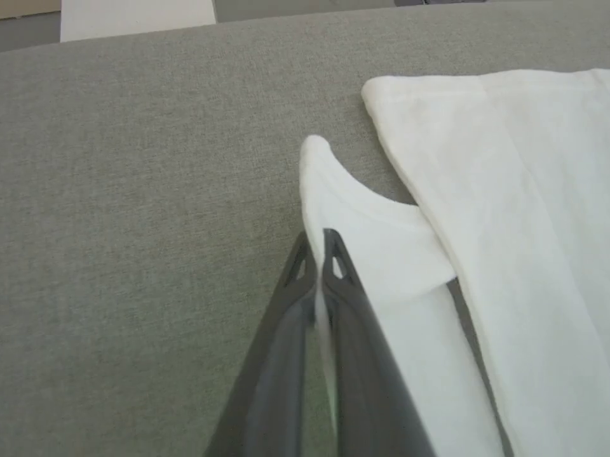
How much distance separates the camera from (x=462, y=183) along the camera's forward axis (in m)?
0.16

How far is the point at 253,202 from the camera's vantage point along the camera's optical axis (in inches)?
6.07

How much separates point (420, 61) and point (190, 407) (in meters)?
0.22

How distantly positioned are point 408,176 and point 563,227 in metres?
0.08

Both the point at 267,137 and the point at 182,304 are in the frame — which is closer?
the point at 182,304

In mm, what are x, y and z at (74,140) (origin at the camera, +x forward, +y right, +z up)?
(159, -121, 46)

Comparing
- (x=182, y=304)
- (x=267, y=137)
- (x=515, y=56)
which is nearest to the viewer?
(x=182, y=304)

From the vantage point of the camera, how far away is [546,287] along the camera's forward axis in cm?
14.9

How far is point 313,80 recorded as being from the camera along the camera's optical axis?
0.18 m

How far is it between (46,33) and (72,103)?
653mm

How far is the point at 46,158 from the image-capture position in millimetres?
156

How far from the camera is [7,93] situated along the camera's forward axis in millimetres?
167

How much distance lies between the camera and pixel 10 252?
0.469ft

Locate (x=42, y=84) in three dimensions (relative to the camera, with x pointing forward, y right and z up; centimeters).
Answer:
(16.9, -14.9, 8.2)

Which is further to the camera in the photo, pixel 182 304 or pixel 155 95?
pixel 155 95

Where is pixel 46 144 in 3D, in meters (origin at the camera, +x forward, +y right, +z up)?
(0.158, -0.136, 0.044)

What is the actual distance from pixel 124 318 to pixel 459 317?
0.16 meters

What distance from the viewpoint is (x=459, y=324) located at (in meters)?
0.15

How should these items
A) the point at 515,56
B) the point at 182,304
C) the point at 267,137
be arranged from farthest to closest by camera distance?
the point at 515,56
the point at 267,137
the point at 182,304

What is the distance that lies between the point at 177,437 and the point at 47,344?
0.07 meters

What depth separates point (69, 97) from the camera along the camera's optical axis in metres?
0.17

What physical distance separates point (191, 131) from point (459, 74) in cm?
16.2
